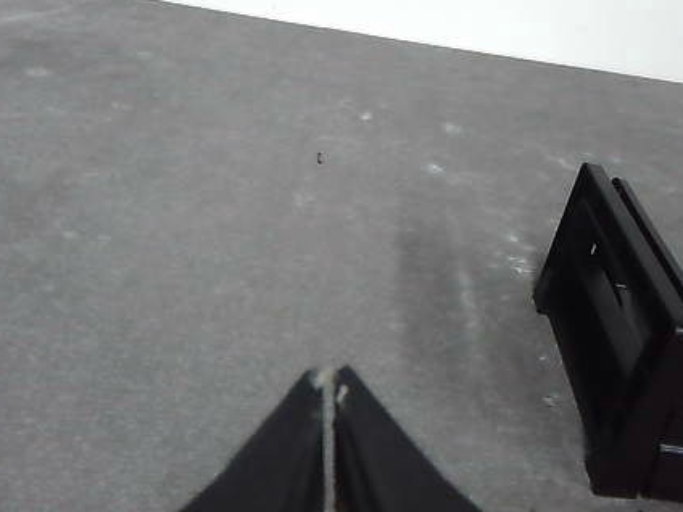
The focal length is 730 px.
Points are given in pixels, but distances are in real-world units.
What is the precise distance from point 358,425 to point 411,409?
0.664 ft

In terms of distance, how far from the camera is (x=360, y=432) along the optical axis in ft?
0.32

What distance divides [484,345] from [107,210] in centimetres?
20.6

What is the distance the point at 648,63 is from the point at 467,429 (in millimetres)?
542

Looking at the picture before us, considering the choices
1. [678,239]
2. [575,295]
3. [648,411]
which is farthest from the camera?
[678,239]

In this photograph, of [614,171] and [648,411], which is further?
[614,171]

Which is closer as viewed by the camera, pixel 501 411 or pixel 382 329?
pixel 501 411

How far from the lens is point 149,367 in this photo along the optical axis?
0.970ft

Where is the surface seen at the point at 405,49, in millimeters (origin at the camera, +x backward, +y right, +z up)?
(-692, 61, 199)

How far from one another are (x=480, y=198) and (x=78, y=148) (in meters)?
0.25

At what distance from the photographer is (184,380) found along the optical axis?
29.3cm

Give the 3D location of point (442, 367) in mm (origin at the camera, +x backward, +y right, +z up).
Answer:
(-322, 44, -49)

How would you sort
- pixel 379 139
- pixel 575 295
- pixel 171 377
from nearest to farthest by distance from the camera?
pixel 171 377 → pixel 575 295 → pixel 379 139

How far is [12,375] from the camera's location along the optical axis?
0.28m

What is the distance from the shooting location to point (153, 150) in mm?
449

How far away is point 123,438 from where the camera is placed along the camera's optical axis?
0.869 ft

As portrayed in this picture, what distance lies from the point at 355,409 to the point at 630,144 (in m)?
0.53

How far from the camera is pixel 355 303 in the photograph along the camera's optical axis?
351 millimetres

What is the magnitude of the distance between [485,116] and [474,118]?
1.2cm

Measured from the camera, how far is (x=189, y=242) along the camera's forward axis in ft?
1.22

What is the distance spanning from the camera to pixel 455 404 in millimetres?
304

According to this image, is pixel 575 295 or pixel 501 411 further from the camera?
pixel 575 295

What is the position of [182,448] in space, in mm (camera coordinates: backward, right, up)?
(-265, -57, -69)
